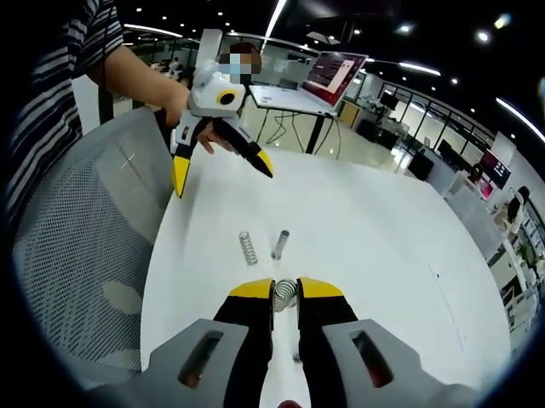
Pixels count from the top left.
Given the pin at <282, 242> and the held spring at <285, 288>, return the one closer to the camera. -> the held spring
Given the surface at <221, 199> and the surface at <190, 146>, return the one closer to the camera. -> the surface at <190, 146>
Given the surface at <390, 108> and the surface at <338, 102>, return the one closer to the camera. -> the surface at <338, 102>
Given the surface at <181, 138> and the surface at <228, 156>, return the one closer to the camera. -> the surface at <181, 138>
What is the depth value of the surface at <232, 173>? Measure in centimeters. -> 40.9 cm
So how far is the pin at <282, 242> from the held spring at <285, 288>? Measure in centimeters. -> 12.2 cm
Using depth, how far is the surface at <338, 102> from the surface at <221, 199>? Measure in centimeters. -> 46.5 cm
